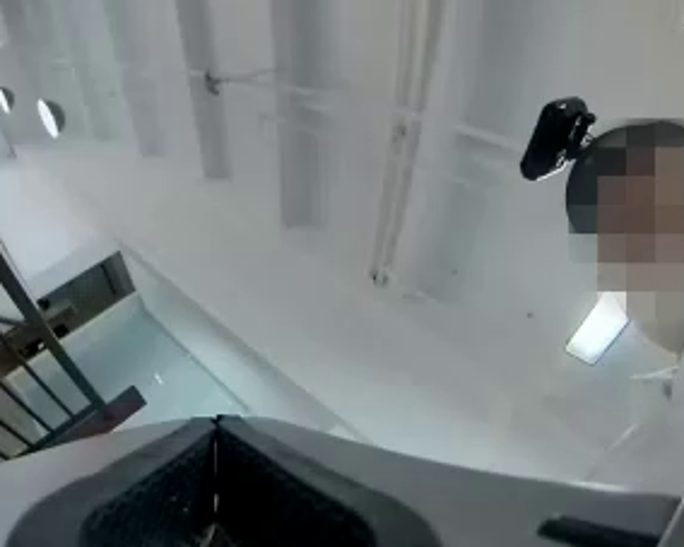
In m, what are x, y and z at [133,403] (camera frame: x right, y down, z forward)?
(-1.601, 1.106, 2.545)

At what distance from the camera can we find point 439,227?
292.7 cm

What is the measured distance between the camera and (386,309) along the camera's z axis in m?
3.458

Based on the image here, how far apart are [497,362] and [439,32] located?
2514 millimetres

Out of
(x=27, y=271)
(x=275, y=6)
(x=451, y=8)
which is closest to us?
(x=451, y=8)

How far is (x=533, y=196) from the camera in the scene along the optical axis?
243.5 centimetres

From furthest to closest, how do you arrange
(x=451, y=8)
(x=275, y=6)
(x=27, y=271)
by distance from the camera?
1. (x=27, y=271)
2. (x=275, y=6)
3. (x=451, y=8)

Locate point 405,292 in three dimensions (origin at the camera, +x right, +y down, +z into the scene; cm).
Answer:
(58.1, 17.6, 345.5)

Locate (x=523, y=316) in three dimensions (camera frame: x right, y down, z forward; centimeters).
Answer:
(142.8, 34.4, 292.8)

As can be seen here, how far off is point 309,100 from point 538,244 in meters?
2.097

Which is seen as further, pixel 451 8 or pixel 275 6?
pixel 275 6

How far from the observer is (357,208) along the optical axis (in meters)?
3.354

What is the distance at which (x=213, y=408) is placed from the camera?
4.329 meters

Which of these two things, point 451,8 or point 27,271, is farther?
point 27,271

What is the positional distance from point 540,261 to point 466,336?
92.6 centimetres

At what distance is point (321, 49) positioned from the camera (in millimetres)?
2737

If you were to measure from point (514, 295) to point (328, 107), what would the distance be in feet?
6.809

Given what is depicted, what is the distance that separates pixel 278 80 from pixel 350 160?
3.231 feet

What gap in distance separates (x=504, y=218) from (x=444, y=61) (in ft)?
3.684

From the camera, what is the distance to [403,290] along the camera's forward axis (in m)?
3.461

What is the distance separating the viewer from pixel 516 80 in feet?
6.807

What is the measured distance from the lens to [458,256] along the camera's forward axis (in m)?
2.978
